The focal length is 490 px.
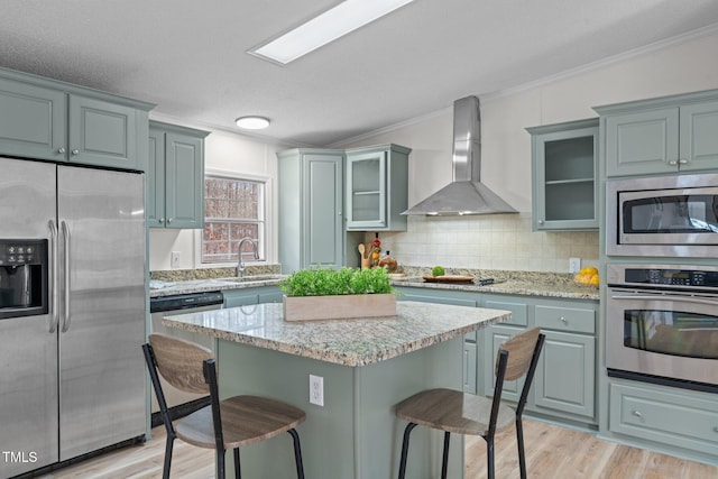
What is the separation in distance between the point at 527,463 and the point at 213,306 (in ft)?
7.64

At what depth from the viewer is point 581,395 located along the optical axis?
10.9ft

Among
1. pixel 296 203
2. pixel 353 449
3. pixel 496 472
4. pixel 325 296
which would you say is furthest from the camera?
pixel 296 203

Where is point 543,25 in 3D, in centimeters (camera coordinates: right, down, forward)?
(120, -139, 321)

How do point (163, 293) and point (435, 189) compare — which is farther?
point (435, 189)

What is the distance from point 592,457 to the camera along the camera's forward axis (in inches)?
116

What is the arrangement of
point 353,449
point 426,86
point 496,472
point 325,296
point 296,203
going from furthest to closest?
point 296,203 → point 426,86 → point 496,472 → point 325,296 → point 353,449

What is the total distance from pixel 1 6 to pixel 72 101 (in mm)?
535

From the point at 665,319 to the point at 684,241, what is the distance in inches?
18.7

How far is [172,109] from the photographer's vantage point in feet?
12.9

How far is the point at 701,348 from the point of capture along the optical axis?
2.86 meters

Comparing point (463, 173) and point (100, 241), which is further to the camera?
point (463, 173)

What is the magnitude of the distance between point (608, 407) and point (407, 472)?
5.85ft

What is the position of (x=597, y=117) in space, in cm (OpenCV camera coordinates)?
(183, -94, 380)

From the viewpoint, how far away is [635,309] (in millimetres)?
3061

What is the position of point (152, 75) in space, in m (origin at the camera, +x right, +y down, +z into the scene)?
(-1.37, -1.08, 3.27)

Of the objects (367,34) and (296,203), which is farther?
(296,203)

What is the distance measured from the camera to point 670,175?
2.97 m

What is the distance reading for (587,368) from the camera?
3291 millimetres

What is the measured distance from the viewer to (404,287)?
4223 millimetres

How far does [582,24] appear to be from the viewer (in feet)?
10.6

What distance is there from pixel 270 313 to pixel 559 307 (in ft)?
6.95

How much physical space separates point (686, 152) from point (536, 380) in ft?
5.77
